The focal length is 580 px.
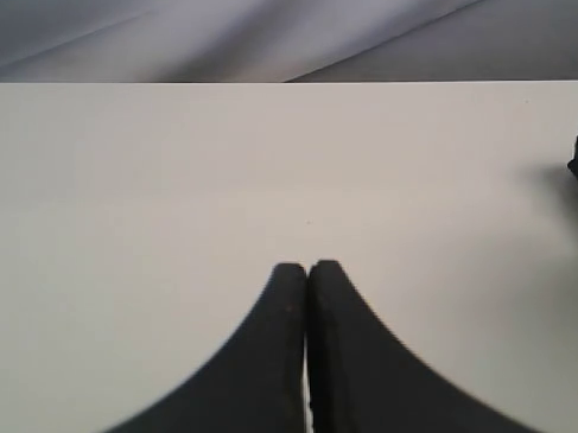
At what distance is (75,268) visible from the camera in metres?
0.422

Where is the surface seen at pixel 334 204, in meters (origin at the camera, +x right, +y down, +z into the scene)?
(0.037, -0.010, 0.473)

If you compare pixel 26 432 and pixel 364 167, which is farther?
pixel 364 167

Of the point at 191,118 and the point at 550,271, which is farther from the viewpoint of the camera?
the point at 191,118

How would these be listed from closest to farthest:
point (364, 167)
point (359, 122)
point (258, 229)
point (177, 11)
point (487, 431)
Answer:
point (487, 431), point (258, 229), point (364, 167), point (359, 122), point (177, 11)

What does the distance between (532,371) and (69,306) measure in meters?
0.287

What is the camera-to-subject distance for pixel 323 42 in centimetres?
90.0

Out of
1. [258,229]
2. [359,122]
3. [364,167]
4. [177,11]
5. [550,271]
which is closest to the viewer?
[550,271]

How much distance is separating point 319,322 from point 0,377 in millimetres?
313

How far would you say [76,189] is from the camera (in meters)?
0.506

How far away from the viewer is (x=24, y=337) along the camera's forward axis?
14.68 inches

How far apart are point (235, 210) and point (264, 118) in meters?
0.165

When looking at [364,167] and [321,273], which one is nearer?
[321,273]

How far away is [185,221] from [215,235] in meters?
0.032

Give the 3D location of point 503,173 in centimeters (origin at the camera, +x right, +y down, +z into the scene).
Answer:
(18.5, -3.7, 50.0)

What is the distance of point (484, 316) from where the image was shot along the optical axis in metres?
0.371

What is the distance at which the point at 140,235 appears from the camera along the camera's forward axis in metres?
0.450

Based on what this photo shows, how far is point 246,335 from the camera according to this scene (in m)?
0.087

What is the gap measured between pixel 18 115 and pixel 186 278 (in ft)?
1.120

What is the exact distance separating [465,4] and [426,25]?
6.4 cm

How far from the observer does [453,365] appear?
0.341 m

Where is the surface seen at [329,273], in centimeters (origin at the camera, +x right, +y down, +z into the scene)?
(0.8, 1.1, 11.1)

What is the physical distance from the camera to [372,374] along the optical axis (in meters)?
0.076
